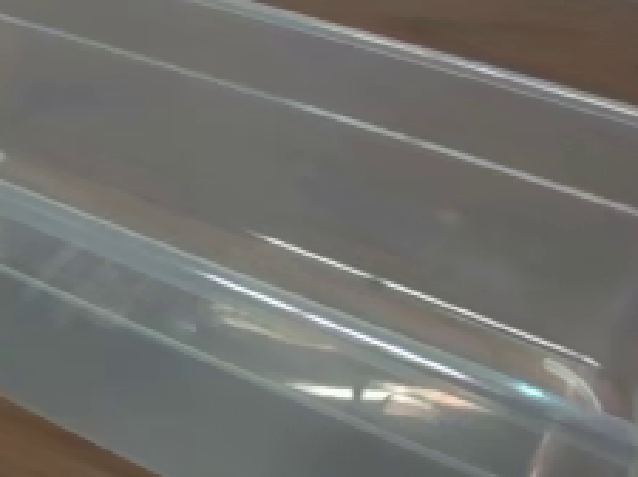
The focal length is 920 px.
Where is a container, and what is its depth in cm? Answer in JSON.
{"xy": [338, 262], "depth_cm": 36.1}
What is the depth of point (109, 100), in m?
0.37
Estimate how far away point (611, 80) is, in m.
0.48
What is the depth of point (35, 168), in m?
0.41
